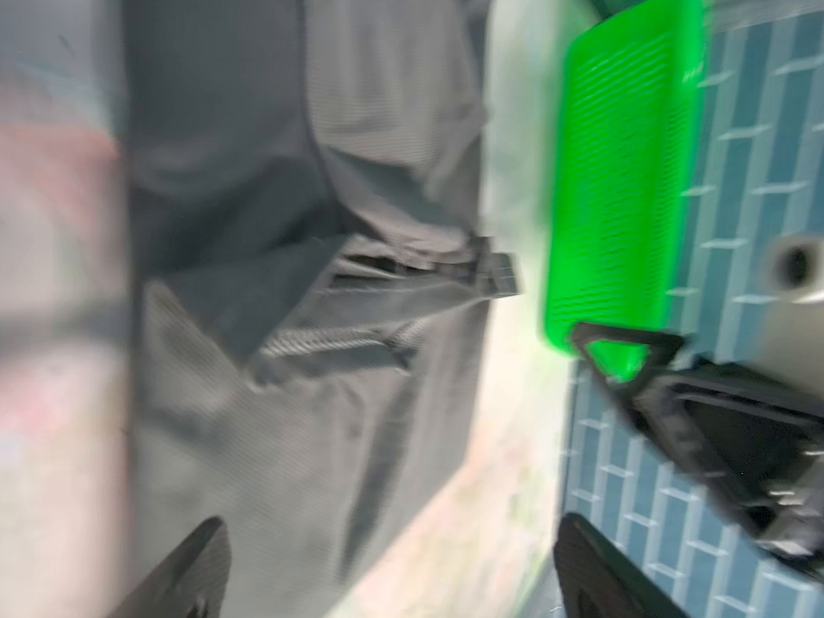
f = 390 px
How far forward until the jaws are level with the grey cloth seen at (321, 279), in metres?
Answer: I'd say 0.050 metres.
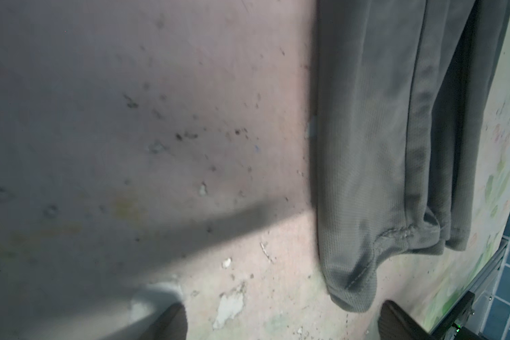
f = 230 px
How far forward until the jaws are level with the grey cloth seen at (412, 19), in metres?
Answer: I'd say 0.084 metres.
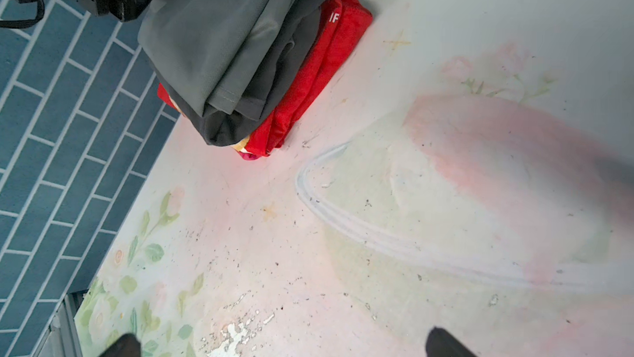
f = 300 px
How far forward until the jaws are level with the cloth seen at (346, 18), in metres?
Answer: I'd say 0.294 metres.
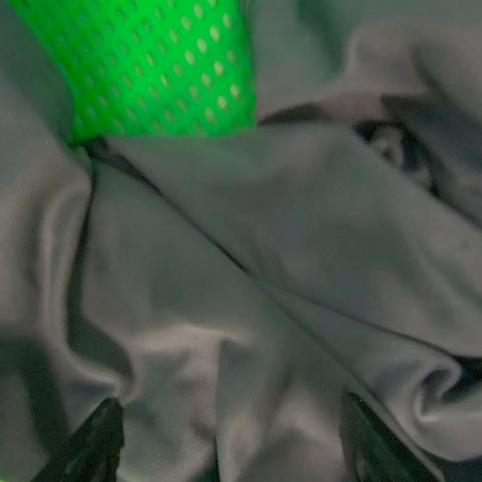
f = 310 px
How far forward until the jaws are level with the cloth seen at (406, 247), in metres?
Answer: I'd say 0.013 metres.
